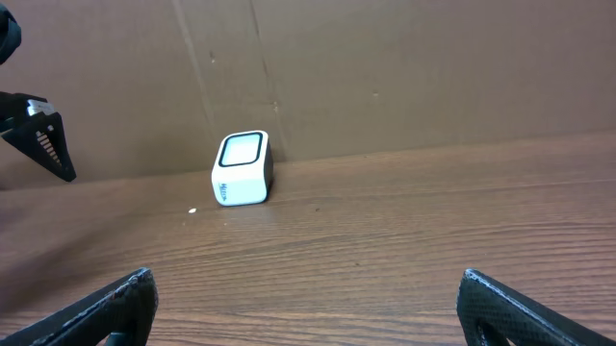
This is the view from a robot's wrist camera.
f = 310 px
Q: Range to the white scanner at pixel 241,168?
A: 508 millimetres.
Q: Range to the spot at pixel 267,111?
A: 622 millimetres.
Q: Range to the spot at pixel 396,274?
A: 331 millimetres.
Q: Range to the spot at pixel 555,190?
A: 409 millimetres.
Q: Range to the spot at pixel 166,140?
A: 690 millimetres.
